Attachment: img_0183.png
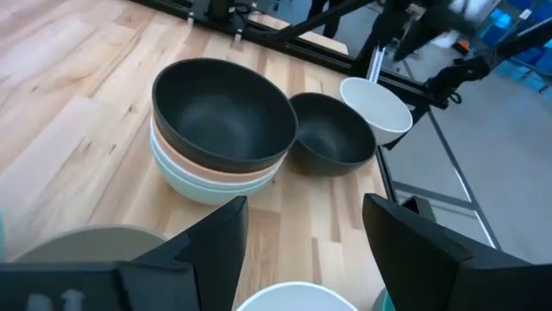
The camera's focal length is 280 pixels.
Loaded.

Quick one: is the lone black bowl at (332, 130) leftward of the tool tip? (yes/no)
No

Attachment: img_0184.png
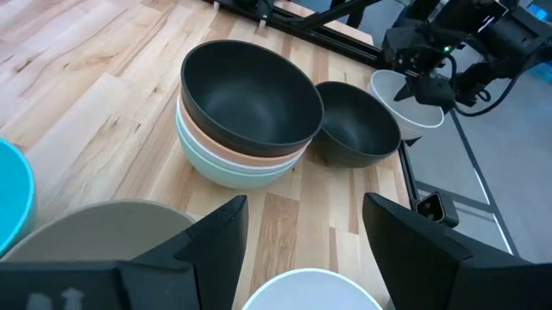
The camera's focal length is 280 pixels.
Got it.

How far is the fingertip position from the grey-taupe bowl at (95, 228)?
Something like 0.194m.

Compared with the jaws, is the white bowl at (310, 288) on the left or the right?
Easy: right.

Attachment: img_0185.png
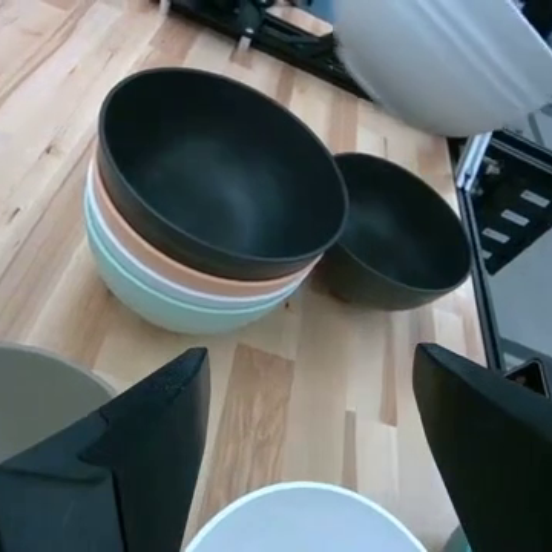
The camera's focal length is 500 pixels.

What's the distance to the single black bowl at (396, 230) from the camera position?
0.473m or so.

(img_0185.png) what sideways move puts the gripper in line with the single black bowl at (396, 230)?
Approximately 0.115m to the right.

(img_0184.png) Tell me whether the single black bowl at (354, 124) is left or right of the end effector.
Right, no doubt.

